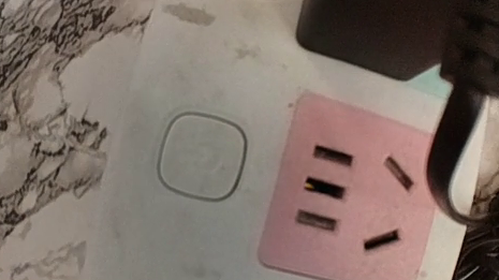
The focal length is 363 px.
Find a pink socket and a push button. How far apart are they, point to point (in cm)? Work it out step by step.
Pink socket: at (346, 195), depth ≈ 6.5 cm
Push button: at (202, 155), depth ≈ 6.5 cm
Offset across the image ≈ 2.8 cm
Depth offset = 6.5 - 6.5 = 0.0 cm
Distance = √(offset across the image² + depth offset²) = √(2.8² + 0.0²) = 2.8 cm
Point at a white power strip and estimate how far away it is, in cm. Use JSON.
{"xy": [163, 274], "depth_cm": 6.5}
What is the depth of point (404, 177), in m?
0.07
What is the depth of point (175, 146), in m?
0.07
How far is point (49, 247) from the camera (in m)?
0.11
